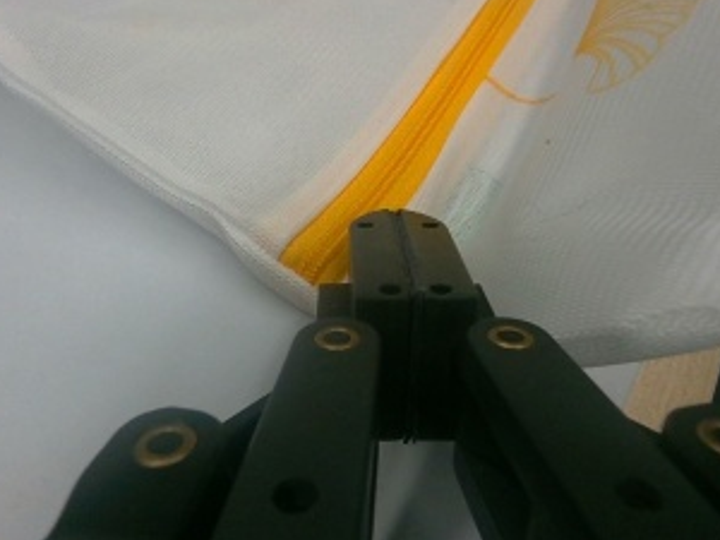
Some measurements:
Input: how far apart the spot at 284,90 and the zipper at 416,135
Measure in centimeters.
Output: 4.1cm.
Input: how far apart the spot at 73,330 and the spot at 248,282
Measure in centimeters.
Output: 3.8cm.
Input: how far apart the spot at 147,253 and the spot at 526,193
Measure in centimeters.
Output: 8.5cm.
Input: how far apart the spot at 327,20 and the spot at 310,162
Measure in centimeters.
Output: 5.9cm.
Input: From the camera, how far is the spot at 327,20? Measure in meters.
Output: 0.148m.
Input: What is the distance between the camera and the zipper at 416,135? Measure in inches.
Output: 4.7in.
